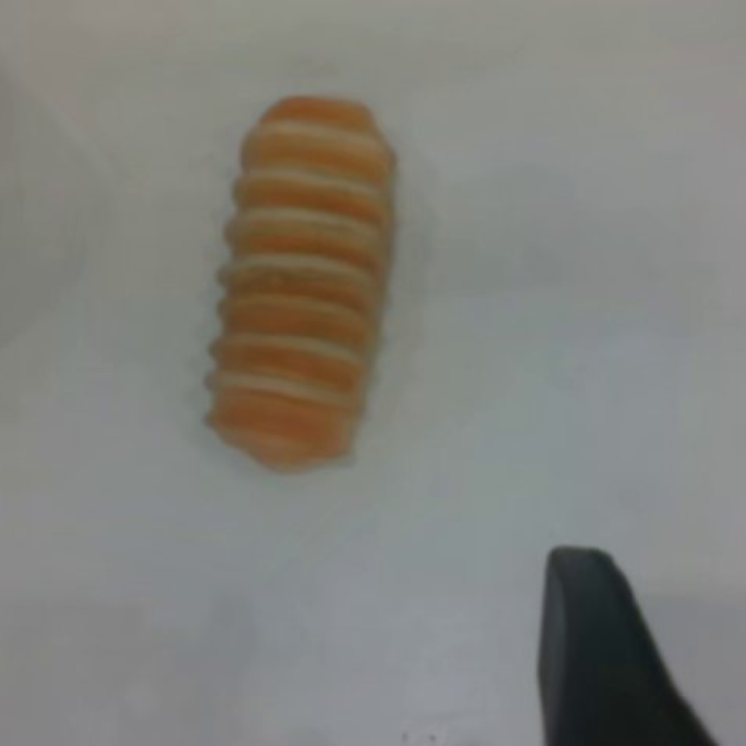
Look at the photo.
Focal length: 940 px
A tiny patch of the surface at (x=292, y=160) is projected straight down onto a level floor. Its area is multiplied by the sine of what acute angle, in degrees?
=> 82°
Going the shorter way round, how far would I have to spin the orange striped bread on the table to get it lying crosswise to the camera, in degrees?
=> 84°
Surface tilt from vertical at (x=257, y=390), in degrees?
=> 76°
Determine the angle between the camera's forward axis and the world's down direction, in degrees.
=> 17°
